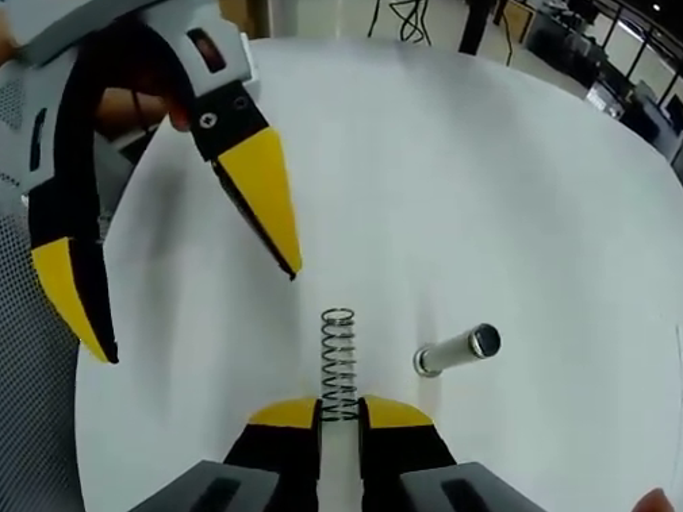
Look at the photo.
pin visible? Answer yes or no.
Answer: yes
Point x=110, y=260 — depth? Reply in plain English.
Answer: It's about 147 millimeters away.
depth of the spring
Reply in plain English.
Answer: I'd say 132 millimeters.
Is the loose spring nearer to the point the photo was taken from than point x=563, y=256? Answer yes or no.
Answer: I can't answer that: there isn't a loose spring in the photo.
